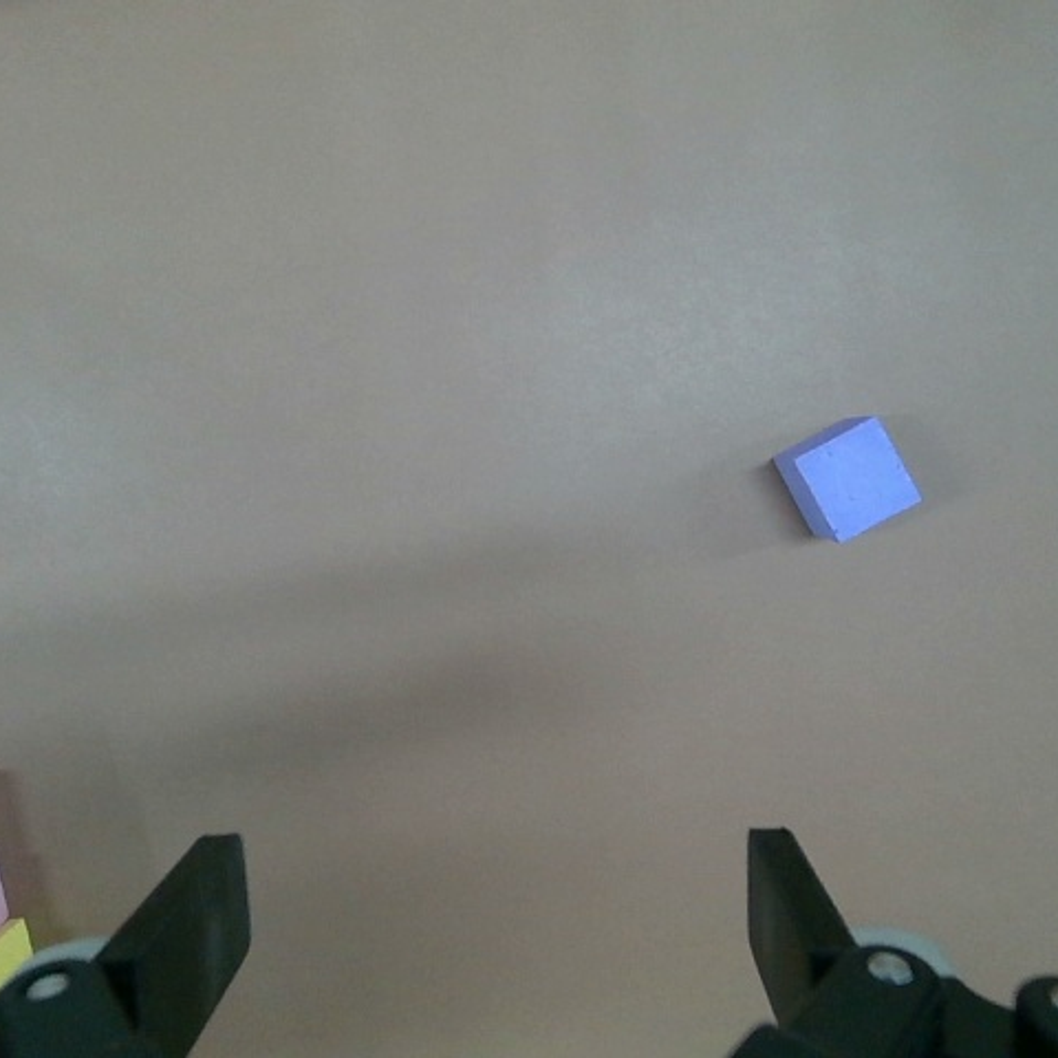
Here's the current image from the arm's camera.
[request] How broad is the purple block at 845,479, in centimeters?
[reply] about 7.3 cm
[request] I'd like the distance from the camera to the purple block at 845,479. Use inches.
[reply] about 21.0 in
